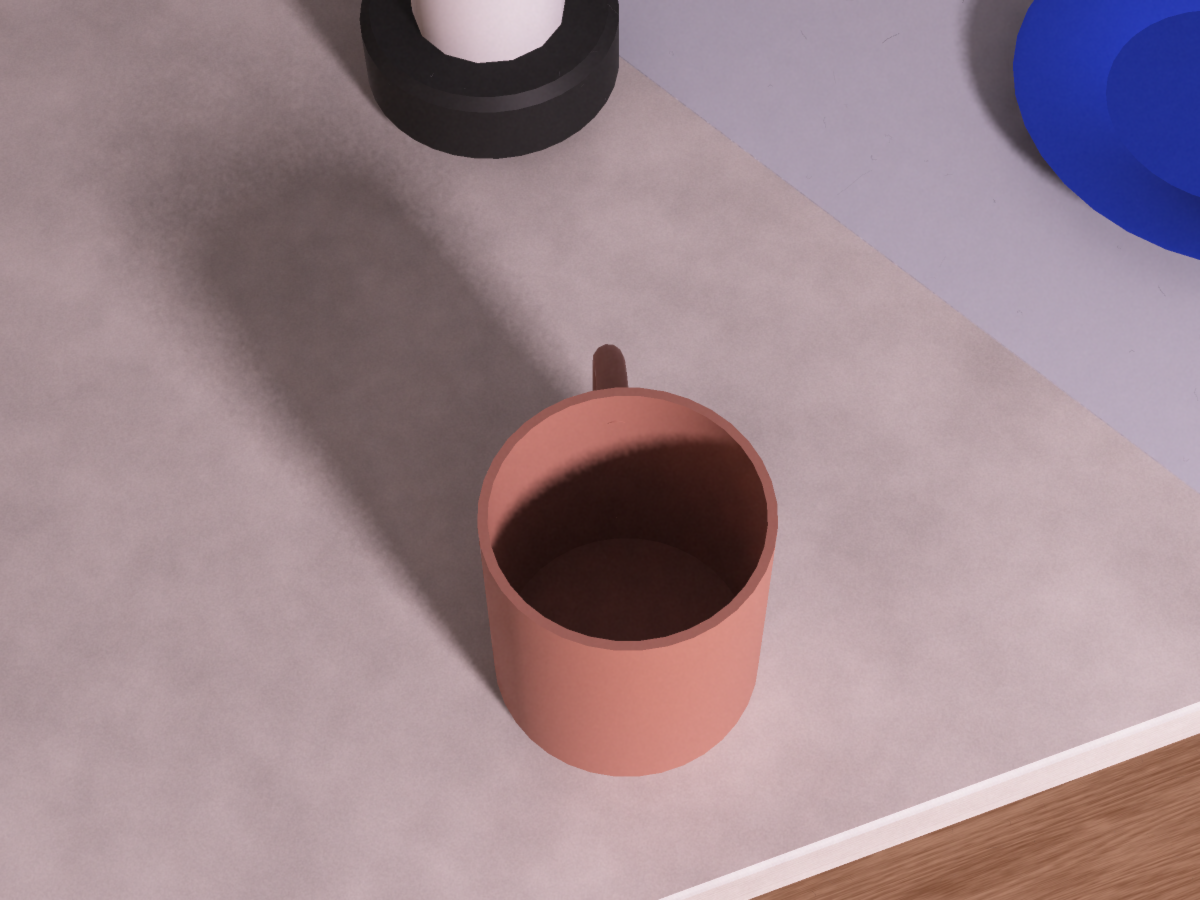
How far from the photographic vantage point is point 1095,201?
0.748 meters

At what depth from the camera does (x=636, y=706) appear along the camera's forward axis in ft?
1.977

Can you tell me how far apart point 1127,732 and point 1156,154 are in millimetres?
238

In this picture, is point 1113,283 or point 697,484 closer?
point 697,484

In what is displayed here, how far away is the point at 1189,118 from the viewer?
0.782m

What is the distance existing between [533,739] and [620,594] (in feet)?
0.192

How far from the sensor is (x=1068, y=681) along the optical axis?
666mm

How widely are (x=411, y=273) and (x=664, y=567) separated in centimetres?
15.5

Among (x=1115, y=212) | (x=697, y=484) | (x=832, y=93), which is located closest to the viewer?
(x=697, y=484)

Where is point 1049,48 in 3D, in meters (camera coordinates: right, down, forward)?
(0.175, -0.156, 0.789)

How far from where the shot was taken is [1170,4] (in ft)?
2.654

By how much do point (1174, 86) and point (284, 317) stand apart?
0.355m

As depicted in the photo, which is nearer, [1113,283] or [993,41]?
[1113,283]

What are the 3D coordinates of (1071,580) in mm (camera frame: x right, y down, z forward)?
(159, 44, 685)

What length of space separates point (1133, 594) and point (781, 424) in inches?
5.26

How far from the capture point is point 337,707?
66.4 centimetres

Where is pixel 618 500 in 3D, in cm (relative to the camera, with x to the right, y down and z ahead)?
(0.6, 1.7, 66.8)

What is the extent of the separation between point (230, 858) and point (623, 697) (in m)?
0.141

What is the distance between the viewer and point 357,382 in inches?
28.67

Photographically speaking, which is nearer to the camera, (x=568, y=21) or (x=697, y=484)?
(x=697, y=484)

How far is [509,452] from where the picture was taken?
60.3cm

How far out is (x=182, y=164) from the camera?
2.559 feet

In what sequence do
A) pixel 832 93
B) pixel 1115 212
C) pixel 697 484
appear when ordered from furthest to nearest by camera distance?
1. pixel 832 93
2. pixel 1115 212
3. pixel 697 484
